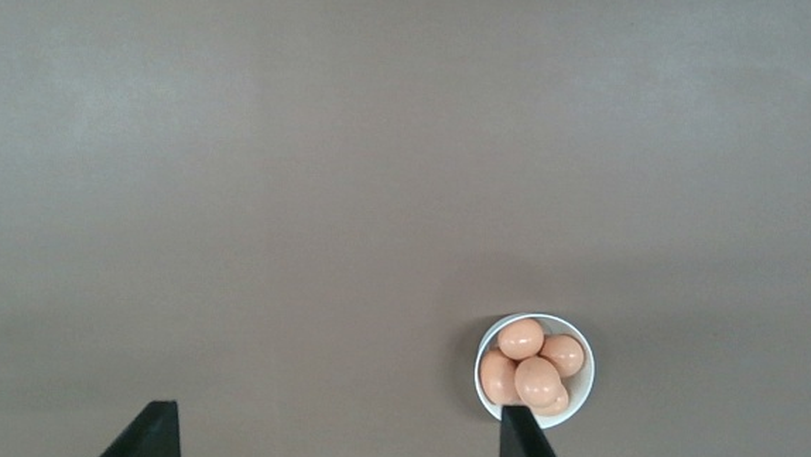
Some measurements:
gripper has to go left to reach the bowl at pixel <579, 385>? no
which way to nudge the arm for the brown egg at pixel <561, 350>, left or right right
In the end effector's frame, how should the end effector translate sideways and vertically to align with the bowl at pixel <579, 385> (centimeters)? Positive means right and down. 21.3, 15.0
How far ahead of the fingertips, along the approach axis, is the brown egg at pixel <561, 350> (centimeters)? 35.8
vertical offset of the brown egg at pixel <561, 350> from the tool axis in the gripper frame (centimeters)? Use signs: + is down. 11.3
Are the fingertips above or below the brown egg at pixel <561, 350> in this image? below
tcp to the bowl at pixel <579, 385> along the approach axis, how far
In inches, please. 14.2
